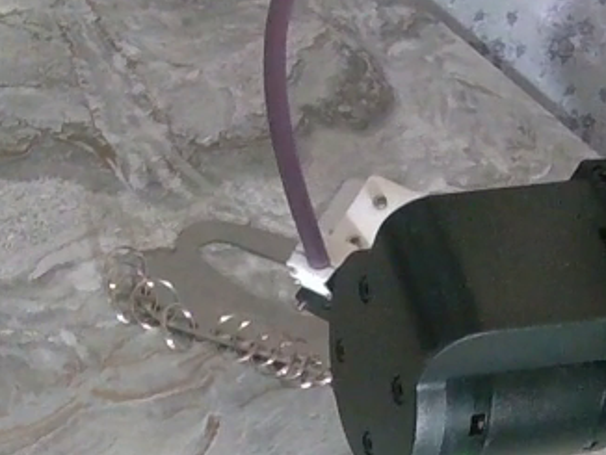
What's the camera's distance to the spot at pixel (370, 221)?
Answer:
It's roughly 26.9 cm from the lens.
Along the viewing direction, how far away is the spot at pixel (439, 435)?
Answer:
Somewhere near 14.9 cm.
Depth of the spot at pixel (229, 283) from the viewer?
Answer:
I'd say 36.2 cm.
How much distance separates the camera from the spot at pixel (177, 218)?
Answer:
It's 37.8 cm away.
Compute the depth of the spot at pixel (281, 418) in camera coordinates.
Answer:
Approximately 31.9 cm.
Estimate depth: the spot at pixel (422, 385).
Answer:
Estimated at 14.6 cm.
